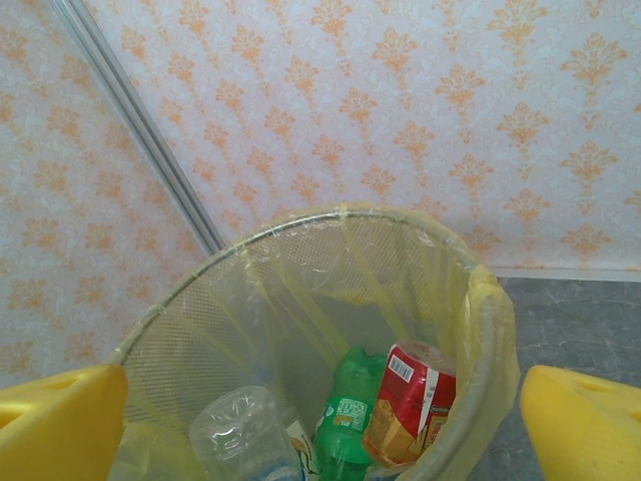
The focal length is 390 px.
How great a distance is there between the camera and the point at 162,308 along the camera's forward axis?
0.32m

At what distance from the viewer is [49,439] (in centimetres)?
6.8

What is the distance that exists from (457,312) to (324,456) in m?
0.19

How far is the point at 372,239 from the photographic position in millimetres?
335

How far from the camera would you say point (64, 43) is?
64.0 cm

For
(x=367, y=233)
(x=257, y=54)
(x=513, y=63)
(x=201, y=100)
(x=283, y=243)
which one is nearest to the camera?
(x=367, y=233)

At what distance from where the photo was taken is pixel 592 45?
0.42 meters

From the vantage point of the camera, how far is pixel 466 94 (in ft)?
1.64

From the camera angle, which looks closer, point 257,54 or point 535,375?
point 535,375

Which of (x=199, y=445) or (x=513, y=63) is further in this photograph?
(x=513, y=63)

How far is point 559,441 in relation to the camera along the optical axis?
80 mm

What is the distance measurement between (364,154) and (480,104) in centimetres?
18.5

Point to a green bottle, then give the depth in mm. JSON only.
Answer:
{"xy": [346, 411], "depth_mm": 363}

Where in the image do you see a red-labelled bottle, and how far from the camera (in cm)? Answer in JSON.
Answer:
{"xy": [411, 401], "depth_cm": 29.8}

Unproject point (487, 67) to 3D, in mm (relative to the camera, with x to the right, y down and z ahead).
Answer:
(197, -205, 470)

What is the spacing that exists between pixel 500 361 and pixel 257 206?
0.65 metres

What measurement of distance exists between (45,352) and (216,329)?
0.44 m

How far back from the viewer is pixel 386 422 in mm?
308

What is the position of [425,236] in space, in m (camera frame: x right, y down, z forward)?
(0.073, 0.000, 0.285)
